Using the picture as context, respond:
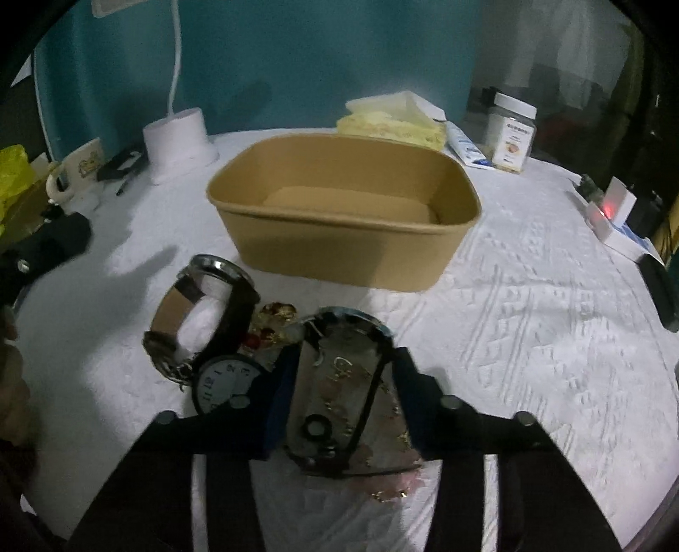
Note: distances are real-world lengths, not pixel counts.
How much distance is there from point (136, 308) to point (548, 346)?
0.946ft

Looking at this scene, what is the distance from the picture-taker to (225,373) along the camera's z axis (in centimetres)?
9.9

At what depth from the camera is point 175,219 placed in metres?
0.208

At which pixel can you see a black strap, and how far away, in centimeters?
[340,361], 12.6 centimeters

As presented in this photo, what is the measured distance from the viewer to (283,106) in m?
0.339

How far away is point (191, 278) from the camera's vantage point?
0.132 m

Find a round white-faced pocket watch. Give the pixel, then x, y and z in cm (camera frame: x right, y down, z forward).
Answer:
(225,382), at (-5.1, 4.3, 9.9)

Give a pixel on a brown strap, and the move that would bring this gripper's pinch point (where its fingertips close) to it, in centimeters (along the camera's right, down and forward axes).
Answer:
(170,316), offset (-10.3, -1.7, 0.0)

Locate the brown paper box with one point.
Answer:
(344, 212)

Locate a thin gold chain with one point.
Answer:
(386, 493)

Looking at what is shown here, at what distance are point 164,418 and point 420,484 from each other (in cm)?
10.8

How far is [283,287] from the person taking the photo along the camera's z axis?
0.527 ft

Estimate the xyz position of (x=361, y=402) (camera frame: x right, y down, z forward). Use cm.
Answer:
(0.9, 5.6, 11.5)

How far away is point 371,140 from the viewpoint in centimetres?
19.0

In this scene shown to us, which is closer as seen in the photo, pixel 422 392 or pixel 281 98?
pixel 422 392

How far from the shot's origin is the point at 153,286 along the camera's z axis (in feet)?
0.514

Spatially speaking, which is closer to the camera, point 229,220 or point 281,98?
point 229,220

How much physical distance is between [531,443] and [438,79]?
0.418 m

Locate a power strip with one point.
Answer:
[618, 236]

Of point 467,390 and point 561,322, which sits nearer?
point 467,390

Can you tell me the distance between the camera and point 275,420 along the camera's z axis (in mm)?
71

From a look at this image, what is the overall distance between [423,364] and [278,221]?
107 mm

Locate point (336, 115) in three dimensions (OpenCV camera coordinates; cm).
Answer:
(-1.1, -26.9, 35.2)
